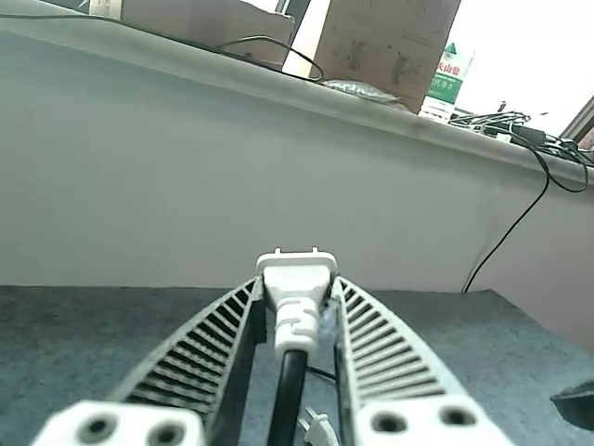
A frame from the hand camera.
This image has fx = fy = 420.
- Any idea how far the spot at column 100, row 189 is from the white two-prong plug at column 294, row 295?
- 0.360 m
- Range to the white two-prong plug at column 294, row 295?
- 0.130 m
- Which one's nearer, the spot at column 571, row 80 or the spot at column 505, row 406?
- the spot at column 505, row 406
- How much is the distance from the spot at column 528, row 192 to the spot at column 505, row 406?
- 0.403 m
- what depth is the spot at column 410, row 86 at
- 0.561 m
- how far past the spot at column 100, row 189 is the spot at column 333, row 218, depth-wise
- 0.144 m
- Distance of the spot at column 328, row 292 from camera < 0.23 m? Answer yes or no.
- yes
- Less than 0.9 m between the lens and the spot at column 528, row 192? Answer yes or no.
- yes
